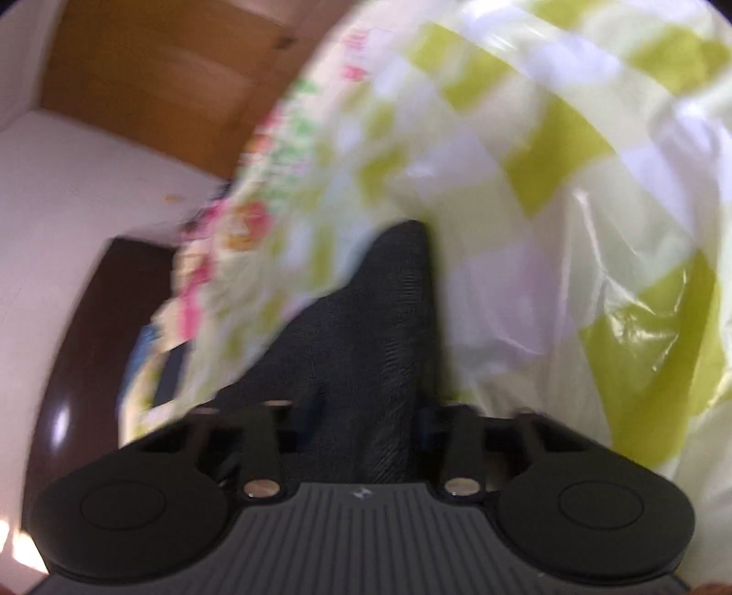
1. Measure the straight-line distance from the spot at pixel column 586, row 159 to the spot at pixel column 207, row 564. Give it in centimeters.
around 16.0 centimeters
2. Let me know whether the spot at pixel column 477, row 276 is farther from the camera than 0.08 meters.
yep
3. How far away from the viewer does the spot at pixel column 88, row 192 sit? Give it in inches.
around 62.0 inches
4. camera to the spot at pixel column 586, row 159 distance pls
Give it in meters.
around 0.102 meters
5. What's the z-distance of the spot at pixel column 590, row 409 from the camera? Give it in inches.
around 3.1 inches
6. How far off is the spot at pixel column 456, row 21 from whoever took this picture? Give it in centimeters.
around 22.3 centimeters
